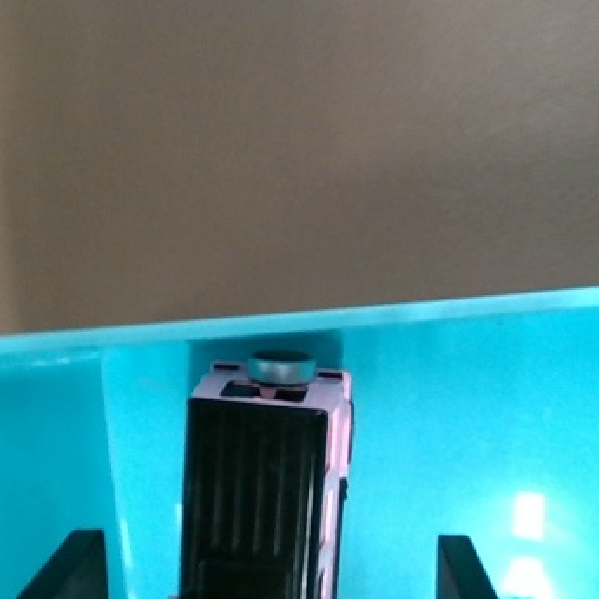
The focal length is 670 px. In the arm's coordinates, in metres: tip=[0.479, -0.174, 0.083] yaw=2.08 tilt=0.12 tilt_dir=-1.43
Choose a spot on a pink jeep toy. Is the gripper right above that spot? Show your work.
Pink jeep toy: pixel (259, 563)
Where the gripper would land: (290, 519)
Error right in the picture: about -0.010 m
Error up in the picture: about -0.013 m
Picture right, in the arm's axes = (cos(yaw), sin(yaw)) = (cos(2.08), sin(2.08)) = (-0.487, 0.873)
Picture up, in the arm's axes = (-sin(yaw), cos(yaw)) = (-0.873, -0.487)
Move = error right * picture right + error up * picture up = -0.010 * (-0.487, 0.873) + (-0.013) * (-0.873, -0.487) = (0.016, -0.002) m
Target = tip + move = (0.479, -0.174) + (0.016, -0.002) = (0.495, -0.176) m
Length of the move = sqrt(0.016^2 + (-0.002)^2) = 0.016 m
Lined up (within 0.02 m)? 0.016 < 0.02, so yes
